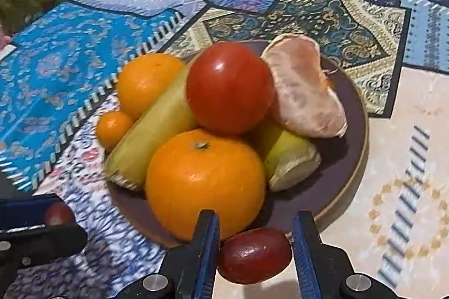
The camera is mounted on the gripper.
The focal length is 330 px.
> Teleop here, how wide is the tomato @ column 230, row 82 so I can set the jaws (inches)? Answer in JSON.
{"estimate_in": 1.8}
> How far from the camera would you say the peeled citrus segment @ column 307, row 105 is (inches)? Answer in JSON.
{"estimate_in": 7.1}
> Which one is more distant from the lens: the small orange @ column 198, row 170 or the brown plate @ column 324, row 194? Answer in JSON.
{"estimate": "brown plate"}
